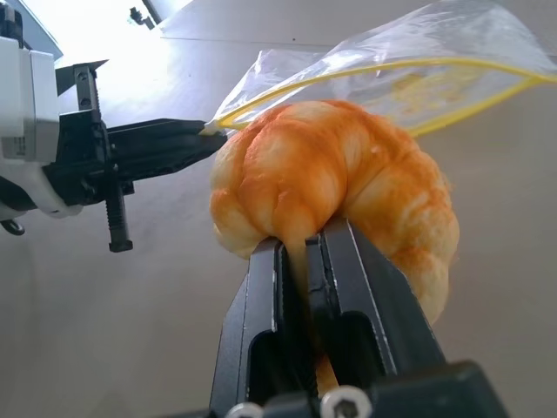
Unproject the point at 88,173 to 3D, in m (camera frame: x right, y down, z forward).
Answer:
(-0.098, -0.019, 0.182)

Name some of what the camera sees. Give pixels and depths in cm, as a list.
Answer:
- orange snack [335, 187]: 9.0 cm

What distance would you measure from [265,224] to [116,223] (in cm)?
14.5

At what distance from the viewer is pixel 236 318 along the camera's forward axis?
67mm

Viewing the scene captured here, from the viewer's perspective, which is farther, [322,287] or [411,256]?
[411,256]

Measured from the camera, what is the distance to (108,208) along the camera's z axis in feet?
0.656

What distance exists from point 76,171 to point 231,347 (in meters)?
0.156

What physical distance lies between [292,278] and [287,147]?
33 mm

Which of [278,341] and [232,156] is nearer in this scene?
[278,341]

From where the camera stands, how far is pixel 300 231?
0.272 ft

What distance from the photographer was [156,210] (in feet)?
0.824

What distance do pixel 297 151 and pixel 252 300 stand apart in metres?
0.039

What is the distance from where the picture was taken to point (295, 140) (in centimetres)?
8.9

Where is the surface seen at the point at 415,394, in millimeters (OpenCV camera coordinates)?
(20, 26, 48)

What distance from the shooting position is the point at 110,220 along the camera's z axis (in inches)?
7.86

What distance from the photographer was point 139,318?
22.0cm

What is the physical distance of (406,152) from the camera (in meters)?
0.099
